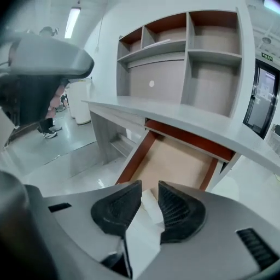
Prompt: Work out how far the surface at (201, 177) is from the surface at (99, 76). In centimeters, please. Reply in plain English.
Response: The distance separating the surface at (201, 177) and the surface at (99, 76) is roughly 176 cm.

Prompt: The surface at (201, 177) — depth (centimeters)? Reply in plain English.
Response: The depth of the surface at (201, 177) is 16 cm.

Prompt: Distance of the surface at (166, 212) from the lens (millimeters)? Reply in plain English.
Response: The surface at (166, 212) lies at roughly 87 mm from the camera.

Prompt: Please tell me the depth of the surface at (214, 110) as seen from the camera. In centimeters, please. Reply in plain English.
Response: Looking through the camera, the surface at (214, 110) is about 34 cm away.

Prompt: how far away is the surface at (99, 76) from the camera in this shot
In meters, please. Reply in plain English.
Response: Measured from the camera, the surface at (99, 76) is 1.15 m away.

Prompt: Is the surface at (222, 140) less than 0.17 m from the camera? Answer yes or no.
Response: yes

